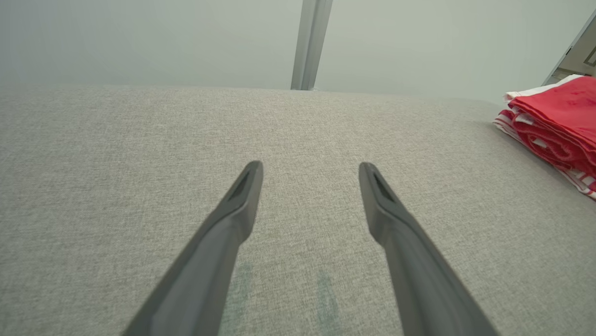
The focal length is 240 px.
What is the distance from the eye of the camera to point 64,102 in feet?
0.793

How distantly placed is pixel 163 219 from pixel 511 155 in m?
0.402

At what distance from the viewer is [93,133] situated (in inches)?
8.17

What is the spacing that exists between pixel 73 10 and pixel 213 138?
1.644 ft

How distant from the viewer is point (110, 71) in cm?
52.4

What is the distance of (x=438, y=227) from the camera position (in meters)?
0.191

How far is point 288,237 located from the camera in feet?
0.530

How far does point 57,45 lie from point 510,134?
0.853 meters

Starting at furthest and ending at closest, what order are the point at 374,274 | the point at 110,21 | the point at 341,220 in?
the point at 110,21
the point at 341,220
the point at 374,274

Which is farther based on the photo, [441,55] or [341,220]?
[441,55]

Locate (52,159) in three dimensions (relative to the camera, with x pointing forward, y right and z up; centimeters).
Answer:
(17.8, -18.7, 0.6)

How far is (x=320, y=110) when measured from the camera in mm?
313

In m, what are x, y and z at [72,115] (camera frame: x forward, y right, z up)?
(0.224, -0.218, 0.051)

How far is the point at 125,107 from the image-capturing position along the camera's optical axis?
24.9 centimetres

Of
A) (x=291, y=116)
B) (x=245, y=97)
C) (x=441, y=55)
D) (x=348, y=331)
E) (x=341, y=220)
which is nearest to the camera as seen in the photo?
(x=348, y=331)

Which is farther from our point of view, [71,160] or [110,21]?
[110,21]

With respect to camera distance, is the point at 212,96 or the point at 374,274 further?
the point at 212,96

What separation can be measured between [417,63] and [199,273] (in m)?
0.847

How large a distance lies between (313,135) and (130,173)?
0.547 feet

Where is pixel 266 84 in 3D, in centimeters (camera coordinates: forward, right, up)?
(64.0, -8.6, 22.7)

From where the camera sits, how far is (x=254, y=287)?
0.447ft

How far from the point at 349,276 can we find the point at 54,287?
15.8 cm

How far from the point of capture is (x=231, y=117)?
0.263 meters
